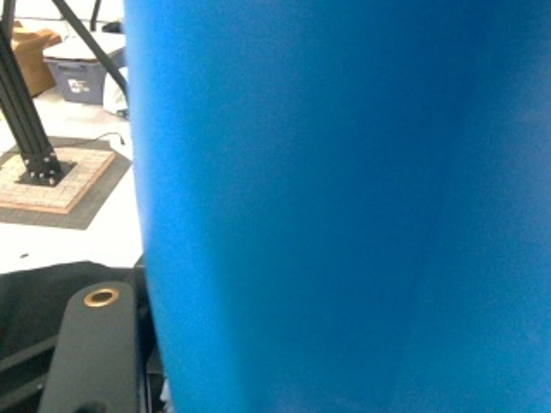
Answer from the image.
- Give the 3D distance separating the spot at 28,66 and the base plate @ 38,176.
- 90.6cm
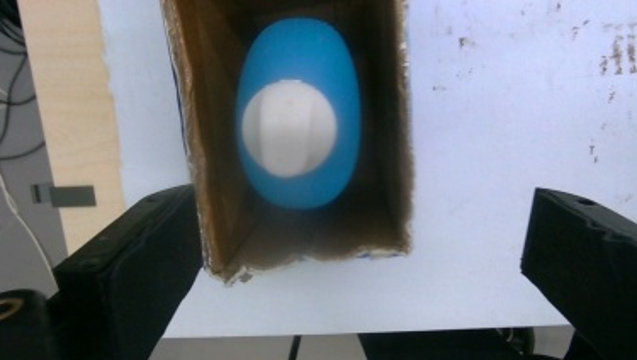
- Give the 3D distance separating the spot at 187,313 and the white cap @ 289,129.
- 29.5cm
